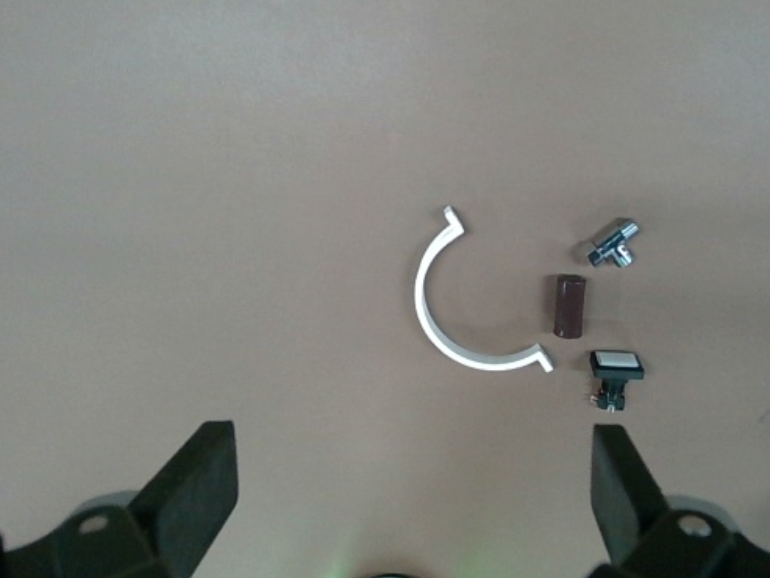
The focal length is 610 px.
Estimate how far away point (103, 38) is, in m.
0.600
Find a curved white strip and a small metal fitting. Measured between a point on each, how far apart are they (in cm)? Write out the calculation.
Curved white strip: pixel (463, 355), depth ≈ 63.6 cm
Small metal fitting: pixel (611, 239), depth ≈ 60.5 cm
Offset across the image ≈ 19.1 cm
Depth offset = 63.6 - 60.5 = 3.1 cm
Straight-line distance = √(offset across the image² + depth offset²) = √(19.1² + 3.1²) = 19.3 cm
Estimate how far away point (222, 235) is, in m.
0.636
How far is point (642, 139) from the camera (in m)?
0.601
